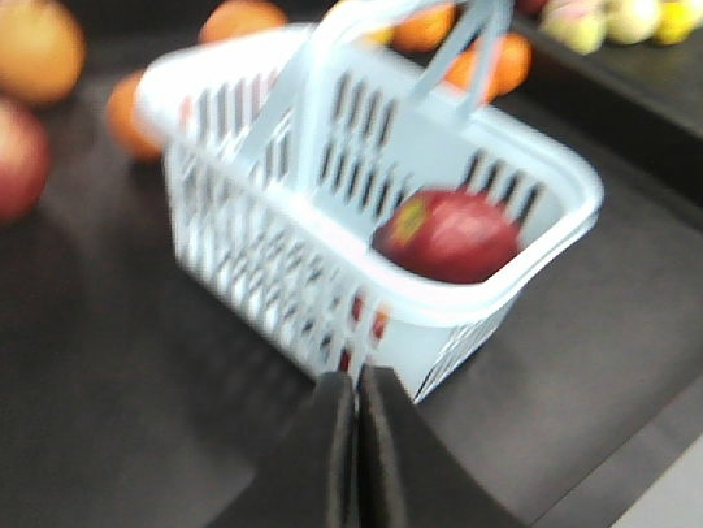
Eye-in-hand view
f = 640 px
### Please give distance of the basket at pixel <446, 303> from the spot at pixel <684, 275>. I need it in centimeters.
39 centimeters

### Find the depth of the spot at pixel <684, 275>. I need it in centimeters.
61 centimeters

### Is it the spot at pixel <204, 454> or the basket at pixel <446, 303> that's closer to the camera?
The basket at pixel <446, 303>

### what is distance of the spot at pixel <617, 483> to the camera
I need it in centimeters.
34 centimeters

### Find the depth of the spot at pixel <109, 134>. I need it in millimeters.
617 millimeters

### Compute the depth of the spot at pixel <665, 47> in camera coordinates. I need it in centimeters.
109 centimeters

